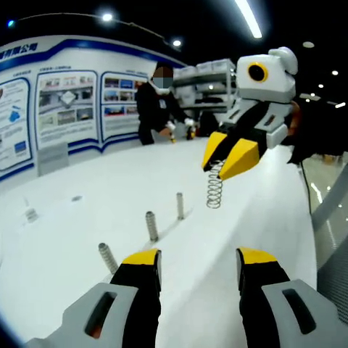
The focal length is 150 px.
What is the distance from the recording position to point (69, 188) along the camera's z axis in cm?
49.9

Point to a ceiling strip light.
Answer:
(249, 19)

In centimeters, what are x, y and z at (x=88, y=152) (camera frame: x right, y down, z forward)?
(-124.2, -31.9, 197.2)

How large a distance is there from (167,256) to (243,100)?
0.26 m

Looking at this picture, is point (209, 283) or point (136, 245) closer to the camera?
point (209, 283)

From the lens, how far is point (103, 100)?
1.94 metres

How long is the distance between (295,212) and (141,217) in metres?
0.36

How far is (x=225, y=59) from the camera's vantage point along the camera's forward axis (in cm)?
183.6

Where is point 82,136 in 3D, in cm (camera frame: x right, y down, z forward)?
(-129.9, -51.7, 183.9)

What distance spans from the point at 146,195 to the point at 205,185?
0.583 ft

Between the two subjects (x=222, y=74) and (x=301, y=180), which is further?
(x=222, y=74)

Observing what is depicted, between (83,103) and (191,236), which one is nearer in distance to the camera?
(191,236)

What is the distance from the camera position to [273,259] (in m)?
0.07

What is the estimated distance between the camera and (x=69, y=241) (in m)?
0.24

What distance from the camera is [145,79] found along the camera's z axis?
2.41 metres

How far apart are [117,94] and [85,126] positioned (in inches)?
28.20

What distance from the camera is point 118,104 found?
85.09 inches

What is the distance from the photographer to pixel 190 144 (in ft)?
4.17
